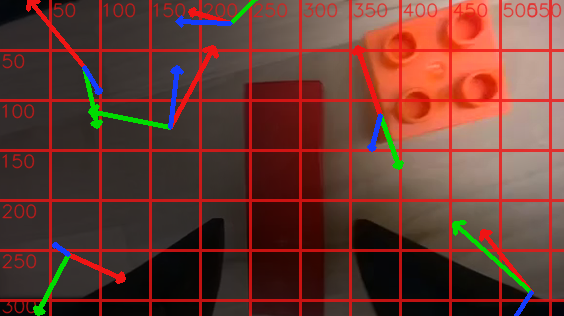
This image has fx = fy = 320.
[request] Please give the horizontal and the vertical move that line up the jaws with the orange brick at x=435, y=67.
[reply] 34 mm to the right, 54 mm up
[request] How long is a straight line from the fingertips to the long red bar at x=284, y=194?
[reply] 24 mm
